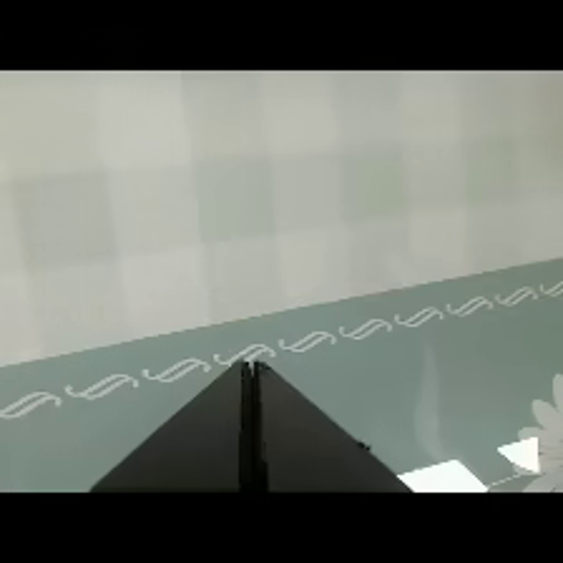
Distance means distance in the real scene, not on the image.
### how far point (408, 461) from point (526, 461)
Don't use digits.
eighty-nine millimetres

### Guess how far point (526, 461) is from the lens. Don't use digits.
three hundred seventy-six millimetres

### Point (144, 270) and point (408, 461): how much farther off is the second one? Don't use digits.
sixty-six millimetres

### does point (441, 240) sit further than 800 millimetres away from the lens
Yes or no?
no

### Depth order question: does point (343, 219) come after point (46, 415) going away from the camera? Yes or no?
yes

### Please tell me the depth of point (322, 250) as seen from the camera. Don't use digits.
three hundred eleven millimetres

